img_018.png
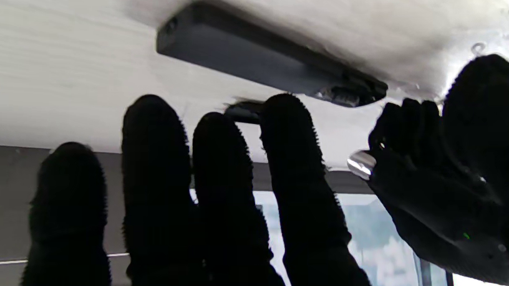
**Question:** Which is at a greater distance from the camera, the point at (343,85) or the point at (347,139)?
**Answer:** the point at (347,139)

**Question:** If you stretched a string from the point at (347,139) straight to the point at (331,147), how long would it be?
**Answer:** 61mm

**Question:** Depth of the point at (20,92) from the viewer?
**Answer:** 237mm

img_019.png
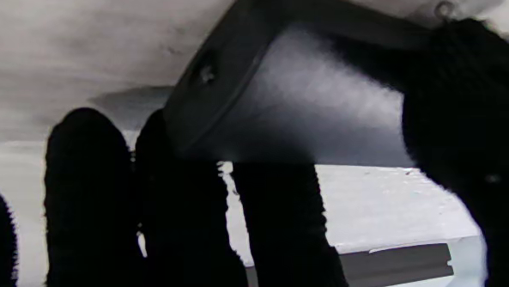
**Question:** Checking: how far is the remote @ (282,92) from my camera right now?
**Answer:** 80mm

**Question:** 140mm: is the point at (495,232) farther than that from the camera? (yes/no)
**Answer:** no

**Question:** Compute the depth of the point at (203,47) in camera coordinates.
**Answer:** 81mm

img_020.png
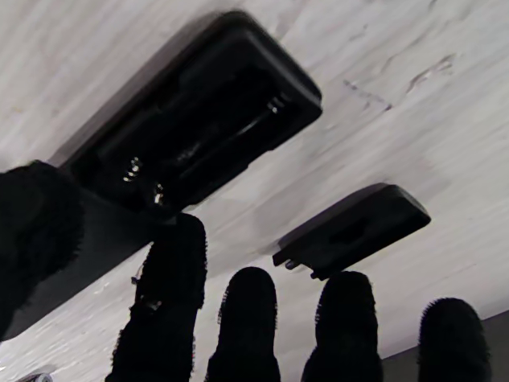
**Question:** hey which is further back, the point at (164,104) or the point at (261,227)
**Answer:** the point at (261,227)

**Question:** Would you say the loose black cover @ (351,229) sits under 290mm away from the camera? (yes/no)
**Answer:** yes

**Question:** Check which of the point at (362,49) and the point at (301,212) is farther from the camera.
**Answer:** the point at (301,212)

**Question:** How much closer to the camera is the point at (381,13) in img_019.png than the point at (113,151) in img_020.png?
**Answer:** 21mm

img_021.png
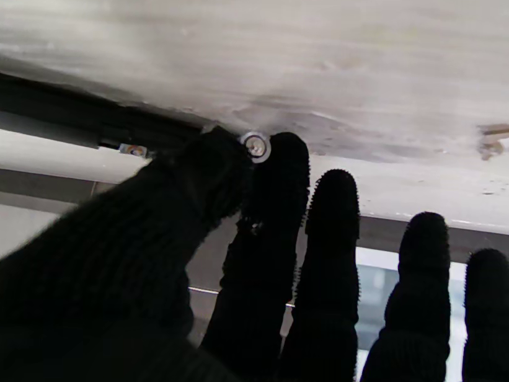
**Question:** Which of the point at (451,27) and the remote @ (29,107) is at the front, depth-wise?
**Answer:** the point at (451,27)

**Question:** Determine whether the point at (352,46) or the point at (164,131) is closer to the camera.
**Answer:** the point at (352,46)

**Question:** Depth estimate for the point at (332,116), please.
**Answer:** 99mm

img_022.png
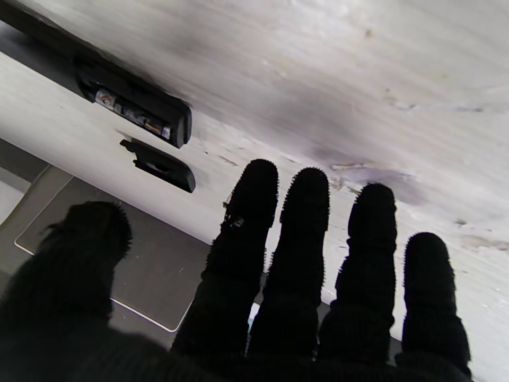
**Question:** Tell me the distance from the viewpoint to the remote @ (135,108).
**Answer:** 145mm

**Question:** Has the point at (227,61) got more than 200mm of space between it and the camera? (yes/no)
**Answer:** no

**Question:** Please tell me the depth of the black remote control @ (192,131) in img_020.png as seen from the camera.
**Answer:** 106mm

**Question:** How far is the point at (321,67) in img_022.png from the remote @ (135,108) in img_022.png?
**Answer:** 97mm

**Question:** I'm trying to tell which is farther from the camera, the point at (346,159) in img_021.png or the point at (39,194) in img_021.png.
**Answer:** the point at (39,194) in img_021.png

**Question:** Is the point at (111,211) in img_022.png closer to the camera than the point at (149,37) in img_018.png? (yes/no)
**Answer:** yes

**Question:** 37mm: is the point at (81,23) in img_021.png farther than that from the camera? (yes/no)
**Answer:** yes

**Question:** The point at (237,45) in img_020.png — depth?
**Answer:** 93mm

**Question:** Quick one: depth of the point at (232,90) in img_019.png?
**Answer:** 77mm

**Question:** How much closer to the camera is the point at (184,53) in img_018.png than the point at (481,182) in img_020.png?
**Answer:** 34mm

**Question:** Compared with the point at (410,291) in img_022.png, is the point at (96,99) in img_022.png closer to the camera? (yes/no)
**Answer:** no

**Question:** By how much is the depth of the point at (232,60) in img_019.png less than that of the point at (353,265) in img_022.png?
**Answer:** 22mm

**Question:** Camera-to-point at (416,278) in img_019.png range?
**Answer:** 776mm

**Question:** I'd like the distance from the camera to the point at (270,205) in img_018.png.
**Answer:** 706mm

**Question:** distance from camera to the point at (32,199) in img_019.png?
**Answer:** 144mm

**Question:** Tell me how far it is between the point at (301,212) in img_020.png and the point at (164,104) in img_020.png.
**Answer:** 83mm

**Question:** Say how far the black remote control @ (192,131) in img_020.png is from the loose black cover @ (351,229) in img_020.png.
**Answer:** 97mm

